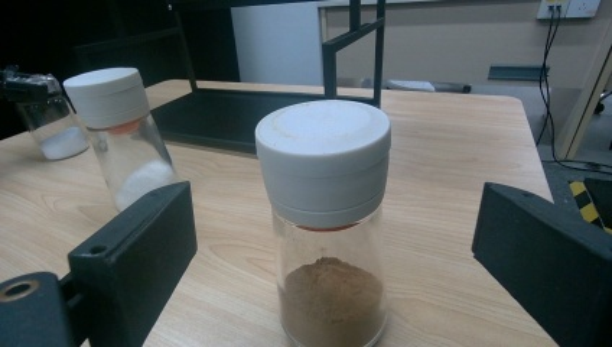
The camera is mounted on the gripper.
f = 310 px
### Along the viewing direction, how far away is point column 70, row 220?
approx. 14.7 inches

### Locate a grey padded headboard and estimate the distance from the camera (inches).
no grey padded headboard in view

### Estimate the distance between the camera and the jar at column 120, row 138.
approx. 11.6 inches

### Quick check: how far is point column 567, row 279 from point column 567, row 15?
approx. 64.5 inches

